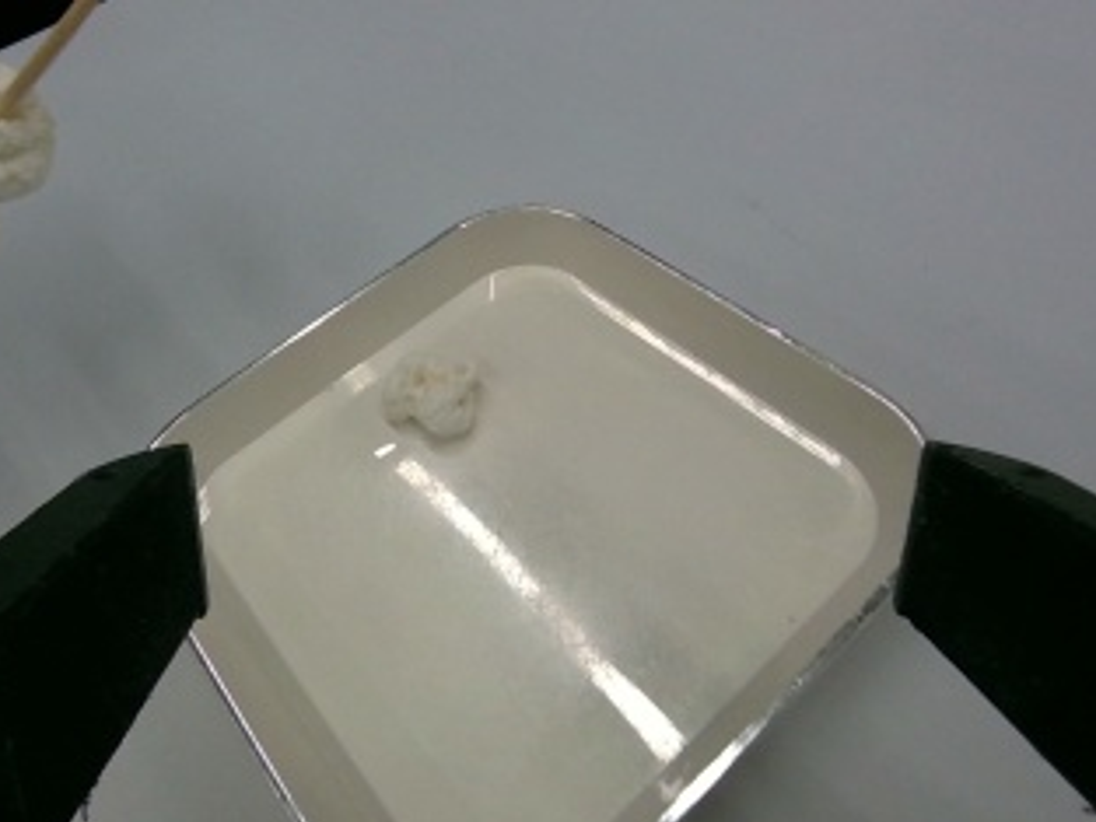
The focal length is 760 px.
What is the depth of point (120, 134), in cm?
33.6
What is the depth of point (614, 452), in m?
0.19
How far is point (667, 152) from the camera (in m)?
0.26
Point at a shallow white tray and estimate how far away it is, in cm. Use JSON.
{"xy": [533, 603], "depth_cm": 17.2}
